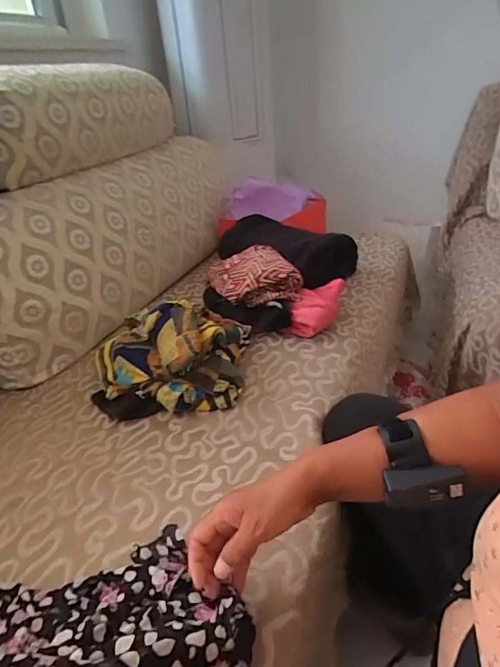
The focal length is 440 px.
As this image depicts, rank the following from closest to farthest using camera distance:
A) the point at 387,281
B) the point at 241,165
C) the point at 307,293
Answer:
1. the point at 307,293
2. the point at 387,281
3. the point at 241,165

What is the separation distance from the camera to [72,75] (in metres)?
1.005

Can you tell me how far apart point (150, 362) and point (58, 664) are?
0.477 meters

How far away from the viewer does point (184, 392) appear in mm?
751

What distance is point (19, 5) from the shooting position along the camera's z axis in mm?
1773

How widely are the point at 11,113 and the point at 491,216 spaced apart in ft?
4.180

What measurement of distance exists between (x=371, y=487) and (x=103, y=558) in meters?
0.327

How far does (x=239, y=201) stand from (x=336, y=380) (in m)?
0.649

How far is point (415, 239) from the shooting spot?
150.1cm

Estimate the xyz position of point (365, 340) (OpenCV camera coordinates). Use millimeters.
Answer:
(236, 15, 892)

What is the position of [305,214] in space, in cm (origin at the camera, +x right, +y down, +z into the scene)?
(16.5, -35.4, 129.8)

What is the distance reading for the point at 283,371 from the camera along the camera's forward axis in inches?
31.55

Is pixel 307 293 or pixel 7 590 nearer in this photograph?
pixel 7 590

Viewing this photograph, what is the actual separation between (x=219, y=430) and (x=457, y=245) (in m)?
1.035

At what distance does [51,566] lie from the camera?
0.514 m

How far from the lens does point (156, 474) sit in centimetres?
63.1

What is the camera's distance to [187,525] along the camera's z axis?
0.542m

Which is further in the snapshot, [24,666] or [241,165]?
[241,165]

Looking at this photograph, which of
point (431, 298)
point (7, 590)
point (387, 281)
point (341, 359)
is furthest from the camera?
point (431, 298)

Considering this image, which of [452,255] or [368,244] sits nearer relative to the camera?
[368,244]

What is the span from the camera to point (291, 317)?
87.5cm

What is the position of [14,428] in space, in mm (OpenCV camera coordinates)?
(-404, 163, 750)

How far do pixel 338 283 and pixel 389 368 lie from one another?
34.6 centimetres
